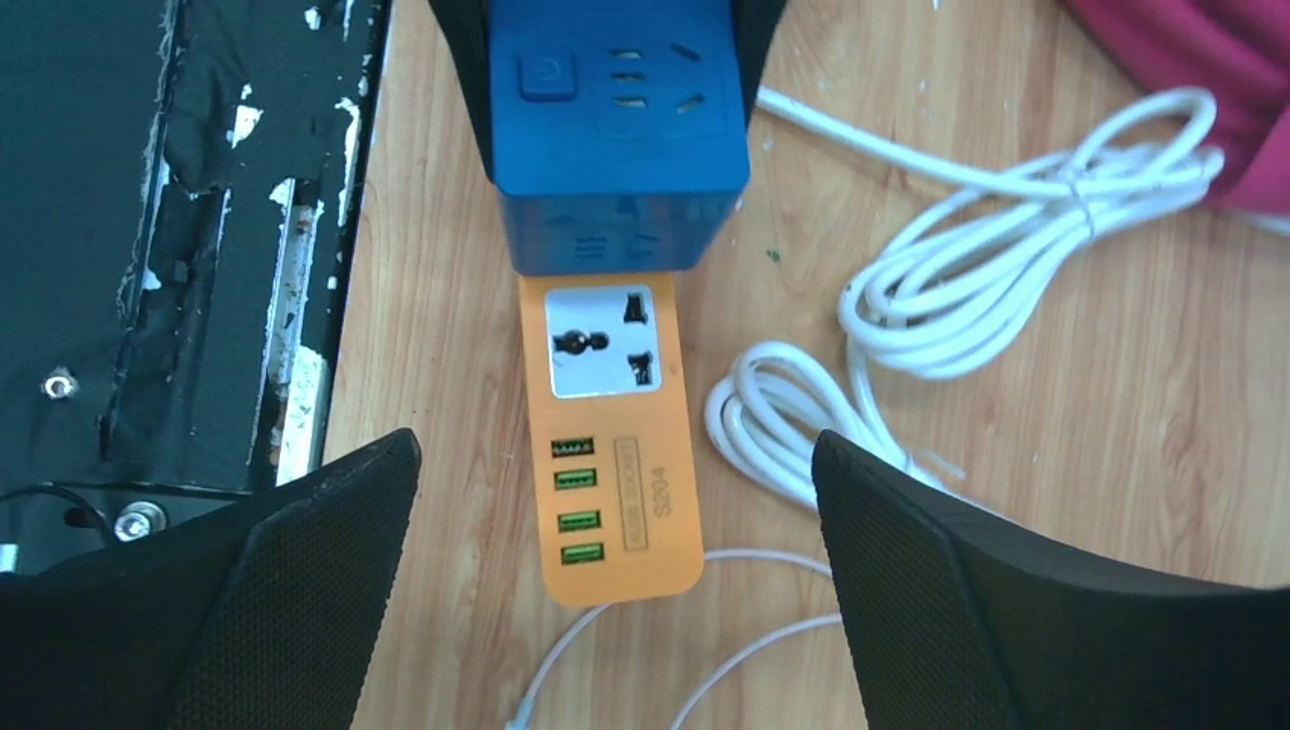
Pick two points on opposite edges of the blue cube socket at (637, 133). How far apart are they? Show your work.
Actual span ≈ 5.8 cm
Edge pixels: (493, 139), (744, 130)
Span in pixels = sqrt((744 - 493)^2 + (139 - 130)^2) = 251 px
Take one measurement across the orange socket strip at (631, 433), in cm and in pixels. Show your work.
Actual span ≈ 4.8 cm
Edge pixels: (532, 444), (690, 427)
Span in pixels = sqrt((690 - 532)^2 + (444 - 427)^2) = 159 px
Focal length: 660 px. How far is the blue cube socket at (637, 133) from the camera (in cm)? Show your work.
Depth = focal length * actual span / span in pixels = 660 * 5.8 / 251 = 15.3 cm
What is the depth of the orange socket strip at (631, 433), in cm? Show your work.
Depth = focal length * actual span / span in pixels = 660 * 4.8 / 159 = 19.9 cm
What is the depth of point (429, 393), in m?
0.23
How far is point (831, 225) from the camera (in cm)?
26.3
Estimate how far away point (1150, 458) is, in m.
0.29
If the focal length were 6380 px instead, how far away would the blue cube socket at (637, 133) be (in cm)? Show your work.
Depth = focal length * actual span / span in pixels = 6380 * 5.8 / 251 = 147.4 cm
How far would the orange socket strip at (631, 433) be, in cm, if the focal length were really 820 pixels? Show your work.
Depth = focal length * actual span / span in pixels = 820 * 4.8 / 159 = 24.8 cm
